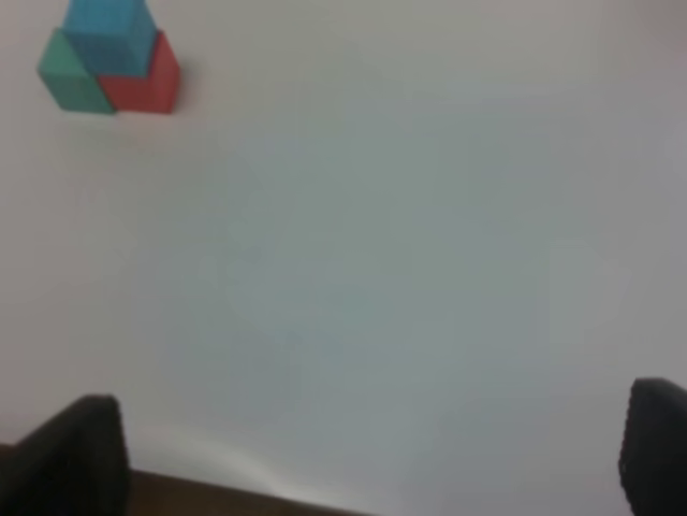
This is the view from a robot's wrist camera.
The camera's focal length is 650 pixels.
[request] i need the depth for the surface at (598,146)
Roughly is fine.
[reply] 44 cm
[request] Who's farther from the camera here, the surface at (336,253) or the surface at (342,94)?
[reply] the surface at (342,94)
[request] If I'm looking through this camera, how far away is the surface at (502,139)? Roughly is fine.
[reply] 45 cm
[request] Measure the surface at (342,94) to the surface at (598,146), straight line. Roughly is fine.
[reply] 18 cm
